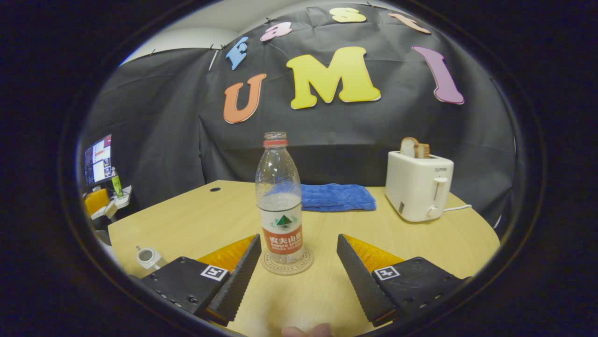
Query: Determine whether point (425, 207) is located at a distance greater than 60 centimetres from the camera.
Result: nope
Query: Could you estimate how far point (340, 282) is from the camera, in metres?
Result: The camera is 0.158 metres from point (340, 282).
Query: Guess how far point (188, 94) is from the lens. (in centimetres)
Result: About 79.3 centimetres.
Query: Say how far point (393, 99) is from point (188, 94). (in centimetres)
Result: Best guess: 137.1 centimetres.
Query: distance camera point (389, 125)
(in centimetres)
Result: Estimated at 41.1 centimetres.
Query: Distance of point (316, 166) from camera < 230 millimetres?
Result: nope
